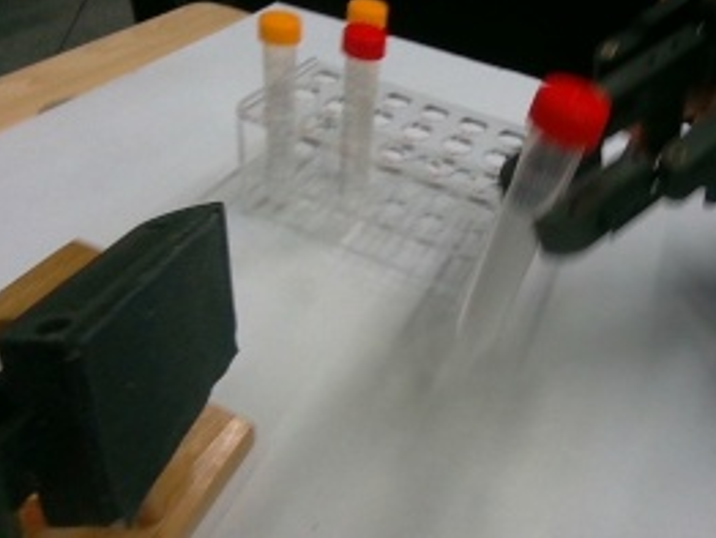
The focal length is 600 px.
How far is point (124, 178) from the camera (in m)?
0.367
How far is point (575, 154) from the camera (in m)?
0.166
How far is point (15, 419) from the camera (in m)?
0.063
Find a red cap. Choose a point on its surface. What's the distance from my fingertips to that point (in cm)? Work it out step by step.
Where the fingertips would meet: pixel (490, 250), depth ≈ 11.4 cm
Red cap: pixel (569, 102), depth ≈ 16.0 cm
Forward = object depth − fingertip depth = 16.0 − 11.4 = 4.6 cm
Right of the fingertips ≈ 2.5 cm
Down from the fingertips ≈ -3.7 cm
Total distance = √(forward² + right² + down²) = √(4.6² + 2.5² + (-3.7)²) = 6.4 cm
